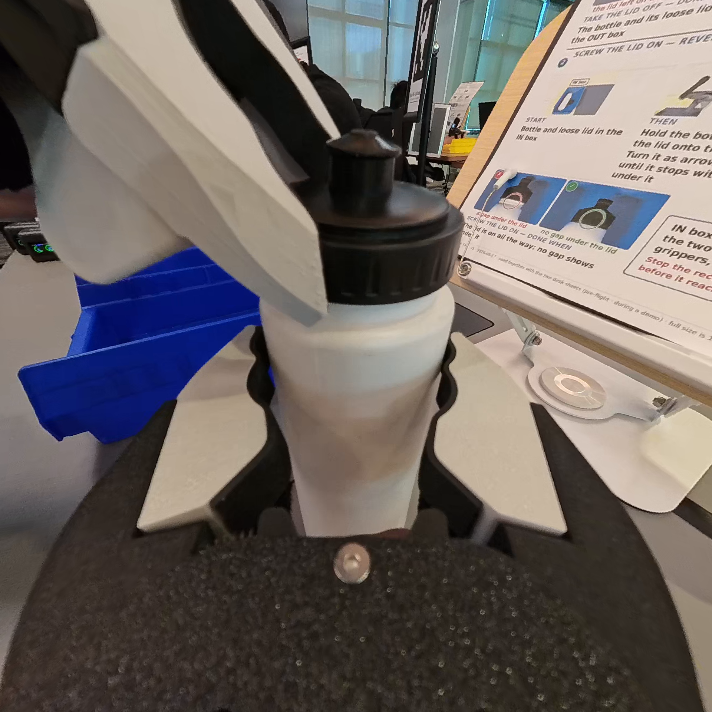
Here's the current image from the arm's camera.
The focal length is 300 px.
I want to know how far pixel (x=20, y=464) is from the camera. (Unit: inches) ~10.0 inches.
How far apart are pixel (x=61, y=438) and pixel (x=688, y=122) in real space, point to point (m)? ~0.493 meters.
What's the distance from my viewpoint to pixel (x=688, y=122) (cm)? ~18.4 centimeters.
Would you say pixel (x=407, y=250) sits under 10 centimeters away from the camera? Yep.
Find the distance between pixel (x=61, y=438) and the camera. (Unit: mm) ~240 millimeters.
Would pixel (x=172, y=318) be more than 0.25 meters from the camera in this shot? Yep.
